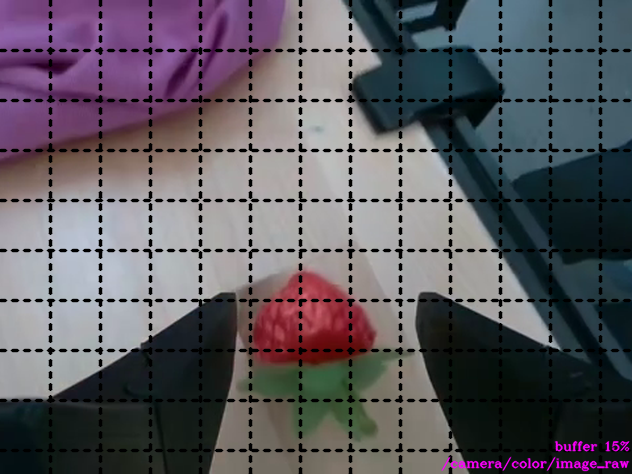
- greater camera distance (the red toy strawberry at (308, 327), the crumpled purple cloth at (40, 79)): The crumpled purple cloth
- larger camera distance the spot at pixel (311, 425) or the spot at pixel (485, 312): The spot at pixel (485, 312)
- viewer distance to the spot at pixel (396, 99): 168mm
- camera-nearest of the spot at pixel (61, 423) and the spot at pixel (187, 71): The spot at pixel (61, 423)
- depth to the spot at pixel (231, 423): 120mm
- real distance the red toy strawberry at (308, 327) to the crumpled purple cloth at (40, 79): 115mm
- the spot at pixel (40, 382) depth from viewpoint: 118mm
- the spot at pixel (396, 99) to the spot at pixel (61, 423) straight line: 158mm
